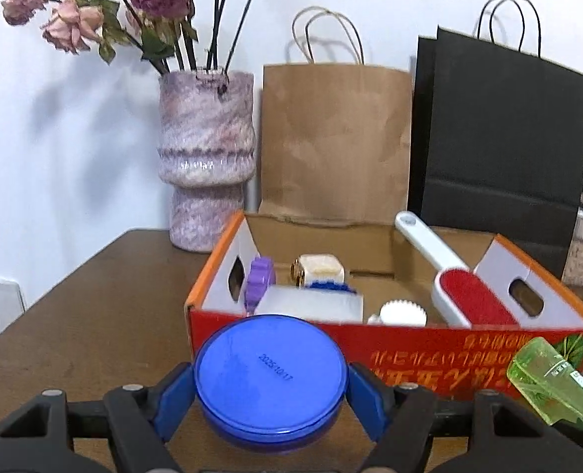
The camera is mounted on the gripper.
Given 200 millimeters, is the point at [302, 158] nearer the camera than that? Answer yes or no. no
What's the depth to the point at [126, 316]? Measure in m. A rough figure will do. Around 0.33 meters.
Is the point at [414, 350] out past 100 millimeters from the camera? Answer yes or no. yes
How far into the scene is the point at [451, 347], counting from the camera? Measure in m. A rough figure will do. Depth: 0.22 meters.
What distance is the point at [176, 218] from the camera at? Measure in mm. Looks like 496 millimeters.
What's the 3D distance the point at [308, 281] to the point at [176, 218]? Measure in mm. 223 millimeters
